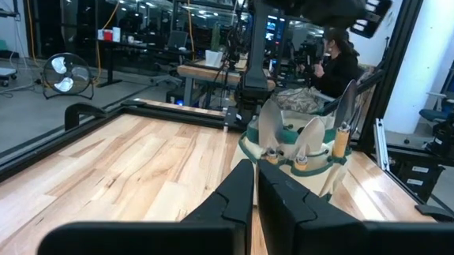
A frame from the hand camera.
the silver blade near (270,117) ahead of fingertips along the tool axis (cm): 25.1
left or right from the fingertips to the silver blade near (270,117): right
